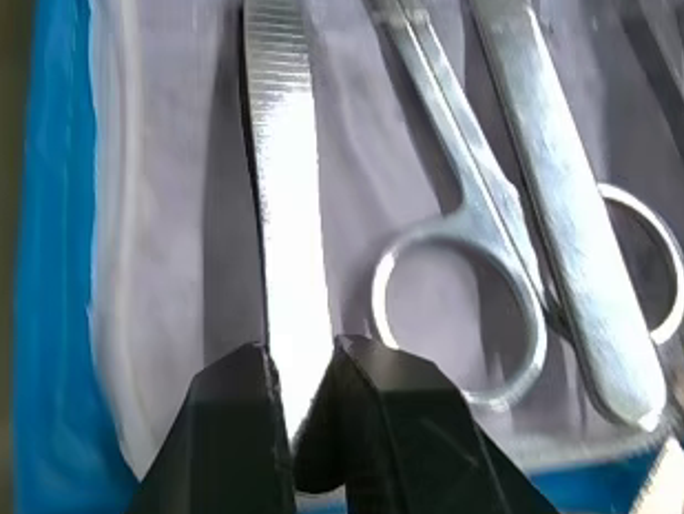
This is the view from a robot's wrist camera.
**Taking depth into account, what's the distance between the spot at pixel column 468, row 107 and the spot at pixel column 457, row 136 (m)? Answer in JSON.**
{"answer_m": 0.005}

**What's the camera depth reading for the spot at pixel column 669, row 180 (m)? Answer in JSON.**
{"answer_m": 0.131}

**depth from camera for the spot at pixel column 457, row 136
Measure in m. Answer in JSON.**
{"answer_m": 0.125}

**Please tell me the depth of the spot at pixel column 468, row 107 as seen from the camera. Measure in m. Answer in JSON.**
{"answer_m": 0.127}

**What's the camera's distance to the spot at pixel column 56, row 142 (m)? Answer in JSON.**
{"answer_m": 0.113}

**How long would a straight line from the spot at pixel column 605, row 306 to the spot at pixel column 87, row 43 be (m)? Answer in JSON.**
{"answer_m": 0.079}

